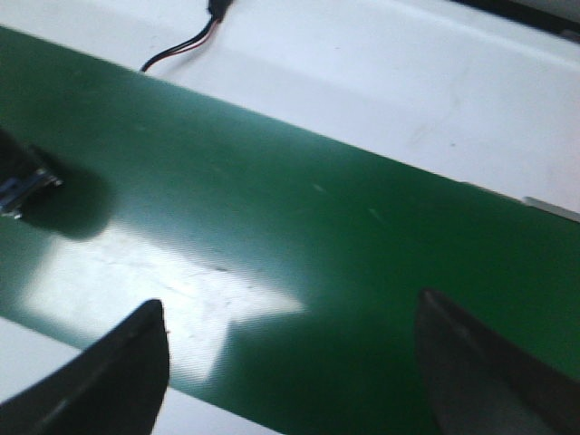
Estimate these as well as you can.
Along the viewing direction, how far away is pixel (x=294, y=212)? Roughly 23.0 centimeters.
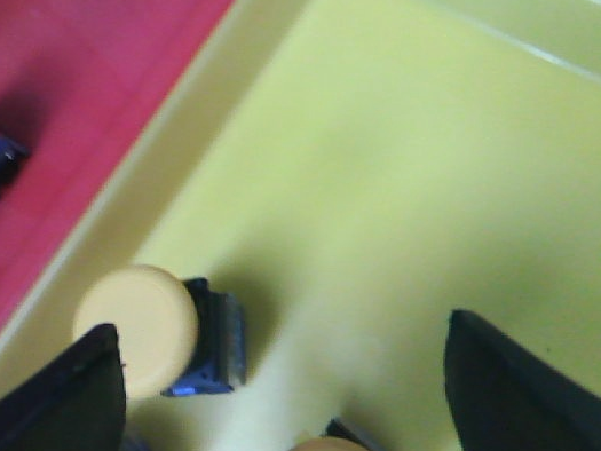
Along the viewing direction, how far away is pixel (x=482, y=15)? Roughly 25.8 centimeters.
